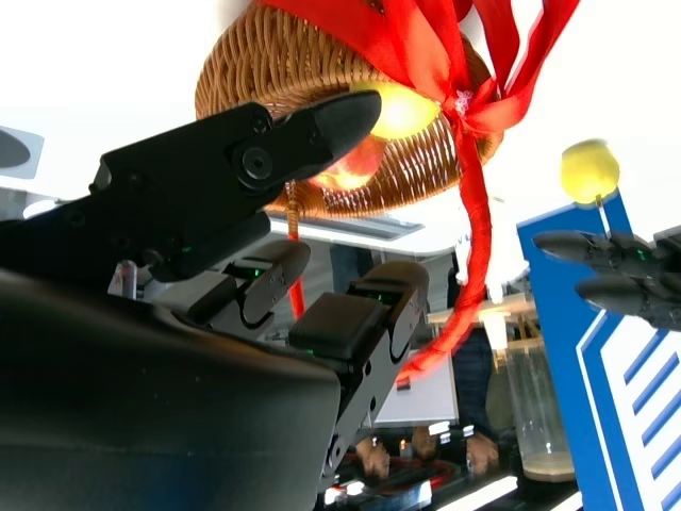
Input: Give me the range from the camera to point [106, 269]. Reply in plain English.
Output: The camera sees point [106, 269] at a depth of 70 mm.
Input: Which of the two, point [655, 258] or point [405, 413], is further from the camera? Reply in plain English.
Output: Of point [655, 258] and point [405, 413], the one sitting further away is point [405, 413].
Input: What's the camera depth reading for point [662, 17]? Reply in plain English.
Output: Point [662, 17] lies at roughly 298 mm from the camera.
